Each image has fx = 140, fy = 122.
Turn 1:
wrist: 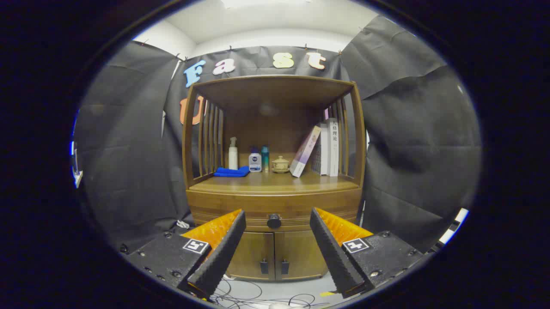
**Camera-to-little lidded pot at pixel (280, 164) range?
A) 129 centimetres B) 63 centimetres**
B) 63 centimetres

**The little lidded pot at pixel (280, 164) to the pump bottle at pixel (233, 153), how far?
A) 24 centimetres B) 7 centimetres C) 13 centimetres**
A) 24 centimetres

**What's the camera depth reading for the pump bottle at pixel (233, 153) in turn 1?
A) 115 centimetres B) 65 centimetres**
B) 65 centimetres

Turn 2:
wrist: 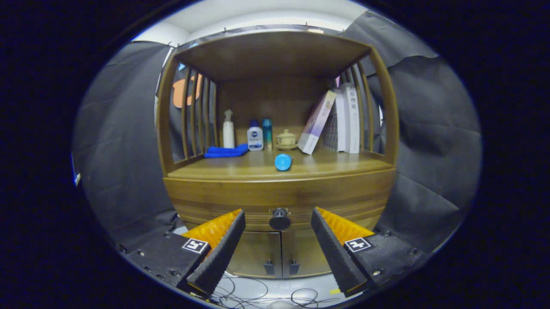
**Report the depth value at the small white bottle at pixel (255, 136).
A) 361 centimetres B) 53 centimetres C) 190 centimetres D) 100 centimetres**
B) 53 centimetres

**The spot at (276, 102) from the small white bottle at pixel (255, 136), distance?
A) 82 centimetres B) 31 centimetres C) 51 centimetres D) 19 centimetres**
D) 19 centimetres

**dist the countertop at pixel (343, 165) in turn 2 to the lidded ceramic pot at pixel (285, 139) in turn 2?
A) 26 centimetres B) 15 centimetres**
A) 26 centimetres

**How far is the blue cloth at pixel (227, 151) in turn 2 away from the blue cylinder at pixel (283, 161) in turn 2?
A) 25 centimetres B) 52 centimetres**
A) 25 centimetres

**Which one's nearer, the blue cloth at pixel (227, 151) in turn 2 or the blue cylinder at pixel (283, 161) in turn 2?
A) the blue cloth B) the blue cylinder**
B) the blue cylinder

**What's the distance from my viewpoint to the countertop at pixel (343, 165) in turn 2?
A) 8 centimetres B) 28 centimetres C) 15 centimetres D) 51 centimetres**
B) 28 centimetres

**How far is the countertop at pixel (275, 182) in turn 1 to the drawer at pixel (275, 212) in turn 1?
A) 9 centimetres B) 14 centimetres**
B) 14 centimetres

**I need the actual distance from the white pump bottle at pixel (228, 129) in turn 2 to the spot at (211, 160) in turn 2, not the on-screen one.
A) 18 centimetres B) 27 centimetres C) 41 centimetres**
A) 18 centimetres

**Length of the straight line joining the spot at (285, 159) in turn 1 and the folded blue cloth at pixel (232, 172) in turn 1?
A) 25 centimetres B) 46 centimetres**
A) 25 centimetres

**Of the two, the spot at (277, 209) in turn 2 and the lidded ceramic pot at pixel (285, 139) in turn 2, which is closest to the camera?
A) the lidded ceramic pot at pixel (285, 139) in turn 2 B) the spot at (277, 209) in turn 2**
B) the spot at (277, 209) in turn 2

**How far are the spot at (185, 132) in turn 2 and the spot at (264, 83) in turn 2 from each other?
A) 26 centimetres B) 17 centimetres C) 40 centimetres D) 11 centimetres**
C) 40 centimetres

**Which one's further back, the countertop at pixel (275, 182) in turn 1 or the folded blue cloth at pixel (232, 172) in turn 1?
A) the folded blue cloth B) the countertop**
A) the folded blue cloth

